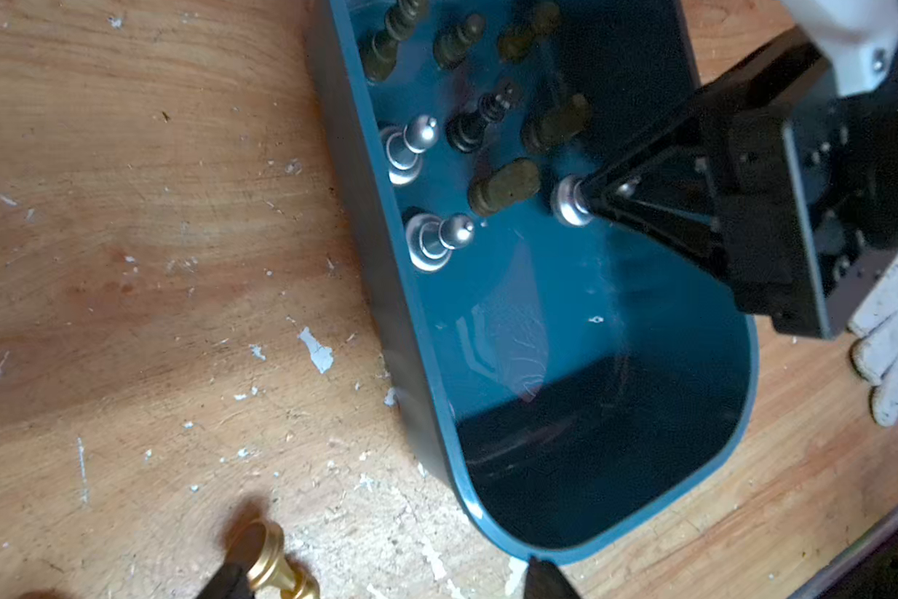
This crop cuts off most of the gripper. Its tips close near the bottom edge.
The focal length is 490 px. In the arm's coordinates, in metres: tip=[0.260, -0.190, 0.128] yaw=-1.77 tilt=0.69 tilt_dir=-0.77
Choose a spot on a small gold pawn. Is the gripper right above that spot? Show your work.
Small gold pawn: pixel (258, 546)
Going straight down, the gripper lands at: (268, 467)
Error right in the image ≈ -0.007 m
Error up in the image ≈ -0.023 m
Image right, in the arm's axes = (cos(yaw), sin(yaw)) = (cos(-1.77), sin(-1.77)) = (-0.198, -0.980)
Image up, in the arm's axes = (-sin(yaw), cos(yaw)) = (0.980, -0.198)
Move = error right × image right + error up × image up = -0.007 × (-0.198, -0.980) + (-0.023) × (0.980, -0.198) = (-0.021, 0.011) m
New position = tip + move = (0.260, -0.190) + (-0.021, 0.011) = (0.239, -0.179) m
Length of the move = √((-0.021)² + 0.011²) = 0.024 m
Lined up (within 0.02 m)? 0.024 ≥ 0.02, so no
